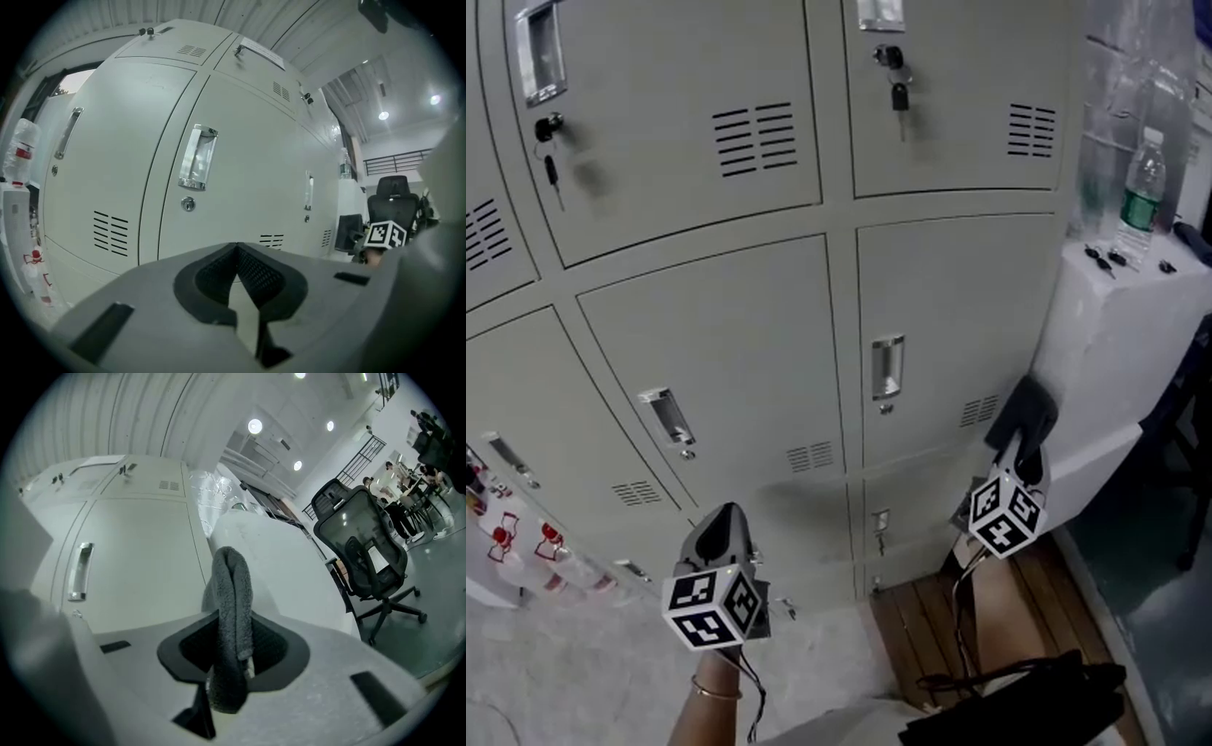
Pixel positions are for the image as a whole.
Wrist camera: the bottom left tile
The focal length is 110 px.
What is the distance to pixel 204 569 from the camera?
214 mm

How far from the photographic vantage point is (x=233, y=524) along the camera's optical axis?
25.1 cm

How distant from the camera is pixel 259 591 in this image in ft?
0.617

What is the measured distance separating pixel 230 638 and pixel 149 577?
0.523ft

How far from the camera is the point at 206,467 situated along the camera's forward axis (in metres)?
1.179

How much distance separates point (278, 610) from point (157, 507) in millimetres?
357

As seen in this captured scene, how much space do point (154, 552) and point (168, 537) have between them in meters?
0.047

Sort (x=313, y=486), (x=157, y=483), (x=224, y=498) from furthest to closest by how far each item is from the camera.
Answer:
(x=313, y=486)
(x=224, y=498)
(x=157, y=483)

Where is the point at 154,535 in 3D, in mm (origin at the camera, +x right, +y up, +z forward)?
(-164, 43, 196)

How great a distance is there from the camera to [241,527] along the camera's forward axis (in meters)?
0.244

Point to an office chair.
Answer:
(367, 556)

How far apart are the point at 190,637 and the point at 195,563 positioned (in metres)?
0.166

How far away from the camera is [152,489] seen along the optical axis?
0.855 feet

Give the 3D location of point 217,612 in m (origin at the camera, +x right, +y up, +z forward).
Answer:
(-0.015, -0.051, 0.094)

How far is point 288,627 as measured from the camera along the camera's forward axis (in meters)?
0.066

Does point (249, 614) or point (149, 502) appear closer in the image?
point (249, 614)

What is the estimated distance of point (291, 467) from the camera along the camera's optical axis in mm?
3837

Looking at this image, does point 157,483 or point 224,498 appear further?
point 224,498
